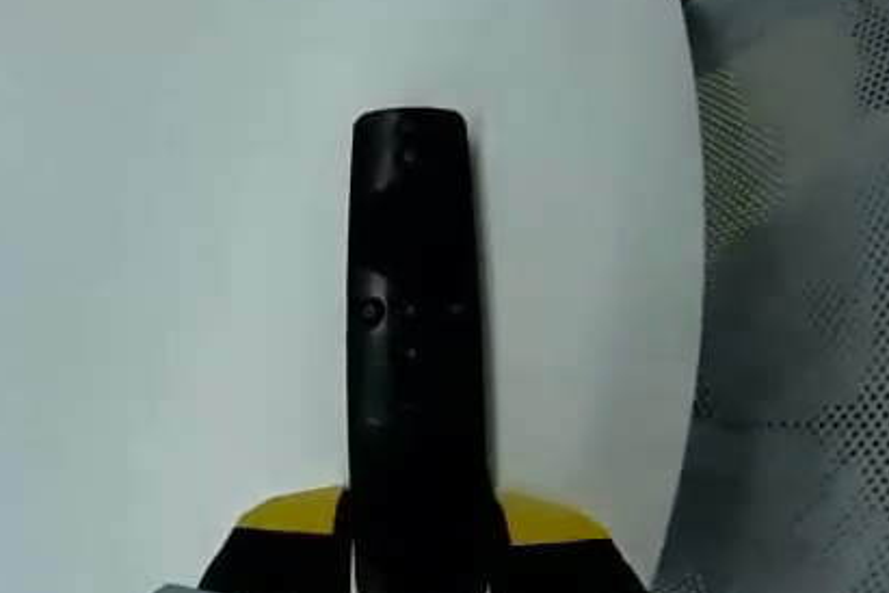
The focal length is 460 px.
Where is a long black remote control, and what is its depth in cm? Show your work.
Location: (416, 379)
Opposite edges: (349, 359), (481, 355)
Size in the image = √((481 − 349)² + (359 − 355)²) = 132 px
True size ≈ 3.4 cm
Depth = focal length × true size / size in the image = 460 × 3.4 / 132 = 11.8 cm
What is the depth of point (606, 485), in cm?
12.2
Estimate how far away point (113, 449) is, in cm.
12.9
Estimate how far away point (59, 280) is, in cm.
14.9
